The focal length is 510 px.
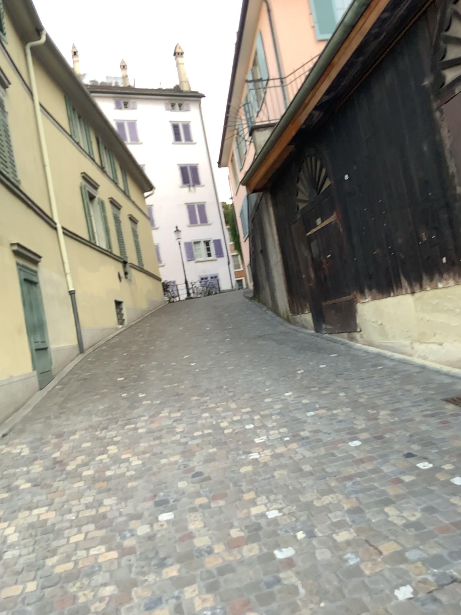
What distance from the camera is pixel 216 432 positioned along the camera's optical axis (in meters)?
4.58

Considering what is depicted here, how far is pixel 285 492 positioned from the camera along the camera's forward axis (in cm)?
324

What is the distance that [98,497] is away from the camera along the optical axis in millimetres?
3568

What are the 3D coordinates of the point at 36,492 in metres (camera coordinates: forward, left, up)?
(3.82, 1.46, -1.40)

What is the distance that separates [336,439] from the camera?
13.1 ft

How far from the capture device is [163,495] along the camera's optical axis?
345cm

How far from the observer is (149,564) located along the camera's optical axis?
8.68 ft

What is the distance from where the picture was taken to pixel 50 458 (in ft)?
14.9

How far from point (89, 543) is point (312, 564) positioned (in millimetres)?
1322

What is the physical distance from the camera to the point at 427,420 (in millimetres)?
4102

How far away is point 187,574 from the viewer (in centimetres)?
251

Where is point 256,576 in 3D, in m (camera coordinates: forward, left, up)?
(2.42, -0.12, -1.28)

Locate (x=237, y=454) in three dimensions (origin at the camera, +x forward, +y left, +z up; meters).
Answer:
(4.00, -0.05, -1.16)

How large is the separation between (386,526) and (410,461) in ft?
2.70
